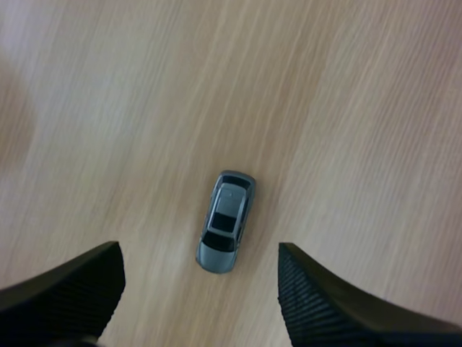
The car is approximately 0.025 meters in width.
